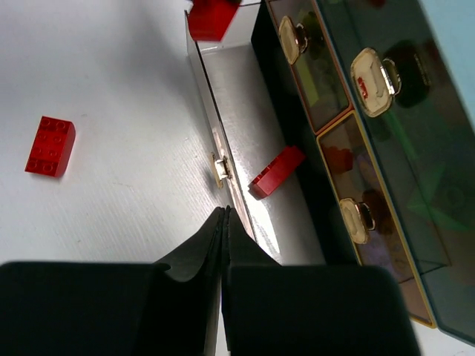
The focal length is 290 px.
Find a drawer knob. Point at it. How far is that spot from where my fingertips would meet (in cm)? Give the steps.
Where the fingertips would meet: at (225, 214), depth ≈ 14.9 cm
Drawer knob: at (294, 36), depth ≈ 25.2 cm
Forward = object depth − fingertip depth = 25.2 − 14.9 = 10.3 cm
Right of the fingertips ≈ 5.6 cm
Down from the fingertips ≈ -14.4 cm
Total distance = √(forward² + right² + down²) = √(10.3² + 5.6² + (-14.4)²) = 18.6 cm
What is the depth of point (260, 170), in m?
0.358
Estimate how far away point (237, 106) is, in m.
0.368
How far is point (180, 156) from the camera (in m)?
0.347
